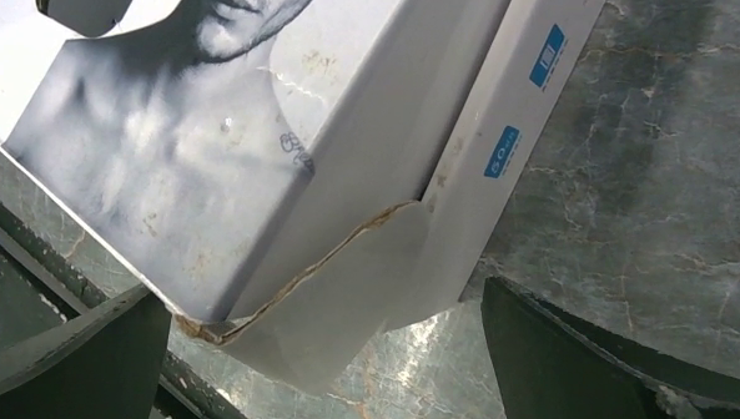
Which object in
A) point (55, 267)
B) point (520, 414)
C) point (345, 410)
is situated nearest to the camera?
point (520, 414)

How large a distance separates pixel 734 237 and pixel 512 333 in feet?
0.26

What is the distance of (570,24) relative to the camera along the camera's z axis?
0.16m

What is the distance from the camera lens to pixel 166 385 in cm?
29.6

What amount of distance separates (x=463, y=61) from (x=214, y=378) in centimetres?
21.5

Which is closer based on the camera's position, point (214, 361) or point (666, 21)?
point (666, 21)

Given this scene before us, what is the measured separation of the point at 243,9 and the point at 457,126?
0.06 m

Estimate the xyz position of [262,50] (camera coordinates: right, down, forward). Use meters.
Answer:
(-0.021, -0.032, 0.107)

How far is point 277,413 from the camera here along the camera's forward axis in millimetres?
248

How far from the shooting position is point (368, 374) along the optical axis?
0.730 feet

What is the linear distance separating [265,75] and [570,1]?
9.3 cm

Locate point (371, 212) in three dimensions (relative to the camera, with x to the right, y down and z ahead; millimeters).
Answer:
(0, 1, 119)

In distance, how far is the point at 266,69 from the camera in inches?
4.13

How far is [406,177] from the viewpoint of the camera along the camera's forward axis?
0.411ft

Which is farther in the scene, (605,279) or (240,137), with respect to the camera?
(605,279)

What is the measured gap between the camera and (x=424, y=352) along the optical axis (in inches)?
8.23

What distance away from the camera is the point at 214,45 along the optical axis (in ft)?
0.37

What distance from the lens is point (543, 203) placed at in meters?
0.19

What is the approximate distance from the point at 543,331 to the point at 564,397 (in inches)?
0.55

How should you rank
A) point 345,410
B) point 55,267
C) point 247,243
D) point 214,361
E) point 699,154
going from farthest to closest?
point 55,267
point 214,361
point 345,410
point 699,154
point 247,243

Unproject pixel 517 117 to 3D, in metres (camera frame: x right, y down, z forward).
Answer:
(0.041, -0.026, 0.157)

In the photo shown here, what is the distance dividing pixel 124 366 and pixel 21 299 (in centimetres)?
33.5
